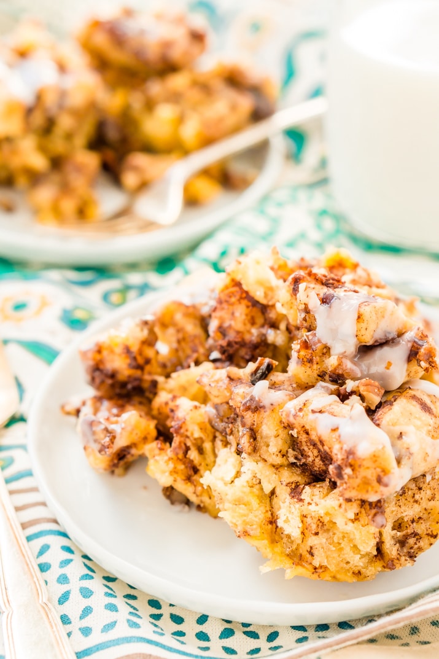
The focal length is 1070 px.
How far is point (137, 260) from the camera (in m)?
0.531
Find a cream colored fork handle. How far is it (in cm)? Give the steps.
Location: (251, 136)
Edge pixels: (168, 171), (326, 100)
Apparent size = √((326 - 168)² + (171 - 100)²) = 173 px
Physical size ≈ 9.5 cm
Distance = focal length × physical size / apparent size = 1070 × 9.5 / 173 = 58.8 cm
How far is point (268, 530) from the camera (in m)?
0.362
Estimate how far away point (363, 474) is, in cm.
33.8
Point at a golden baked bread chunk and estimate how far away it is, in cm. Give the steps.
Location: (141, 45)
Edge pixels: (83, 47), (205, 41)
Apparent size = √((205 - 83)² + (47 - 41)²) = 122 px
Physical size ≈ 6.8 cm
Distance = focal length × physical size / apparent size = 1070 × 6.8 / 122 = 59.6 cm
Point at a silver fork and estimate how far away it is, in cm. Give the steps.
Location: (177, 175)
Edge pixels: (90, 234), (322, 96)
Apparent size = √((322 - 90)² + (234 - 96)²) = 270 px
Physical size ≈ 14.2 cm
Distance = focal length × physical size / apparent size = 1070 × 14.2 / 270 = 56.3 cm
